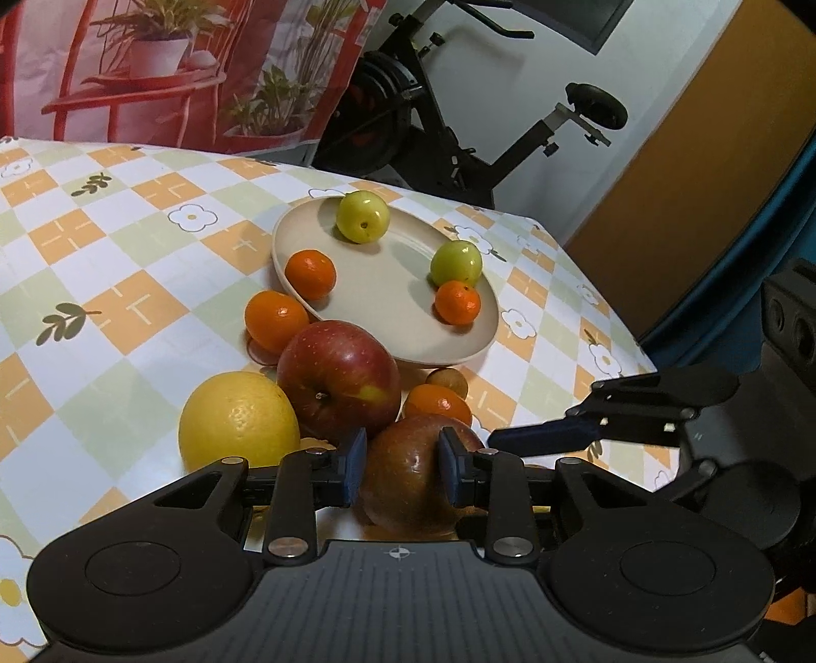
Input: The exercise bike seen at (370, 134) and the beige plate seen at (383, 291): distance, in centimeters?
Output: The distance is about 114.7 centimeters.
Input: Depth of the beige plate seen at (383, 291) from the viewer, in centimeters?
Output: Its depth is about 31.0 centimeters.
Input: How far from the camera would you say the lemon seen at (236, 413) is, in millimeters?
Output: I'd say 141 millimeters.
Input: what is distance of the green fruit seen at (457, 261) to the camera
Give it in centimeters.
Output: Close to 32.0 centimeters.
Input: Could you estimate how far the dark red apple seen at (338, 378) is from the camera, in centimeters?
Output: 17.5 centimeters from the camera.
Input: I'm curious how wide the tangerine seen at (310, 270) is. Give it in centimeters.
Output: Roughly 3.7 centimeters.
